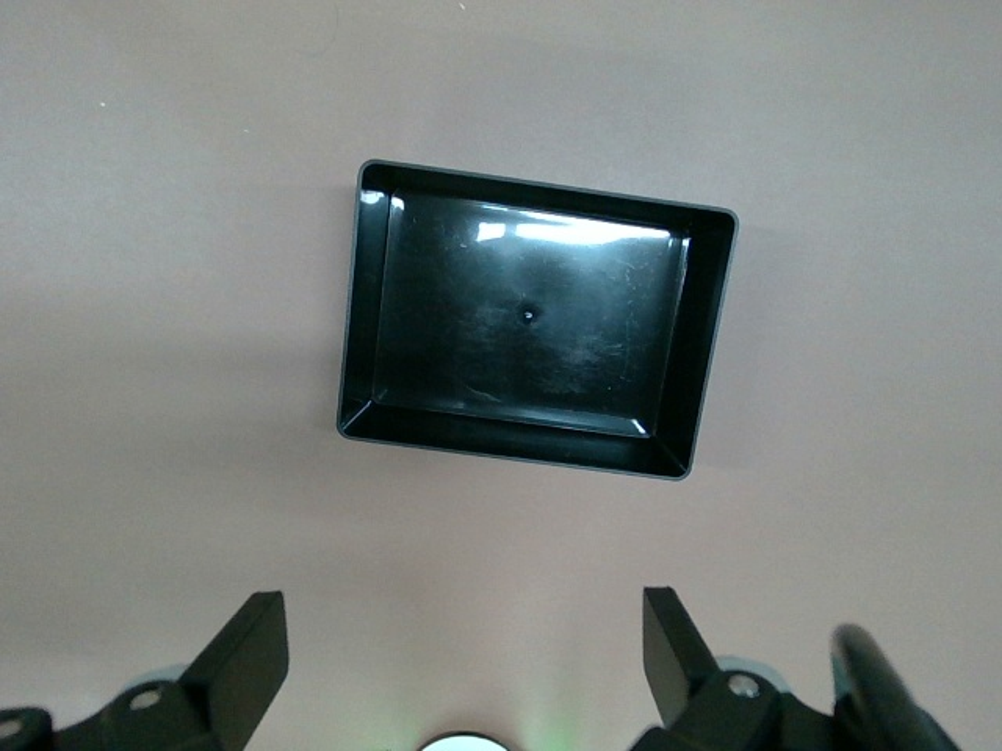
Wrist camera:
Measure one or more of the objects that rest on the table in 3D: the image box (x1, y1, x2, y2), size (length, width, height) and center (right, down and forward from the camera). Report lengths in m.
- black plastic tray: [338, 161, 737, 479], [0.325, 0.244, 0.081], [0.027, -0.052, 0.580] m

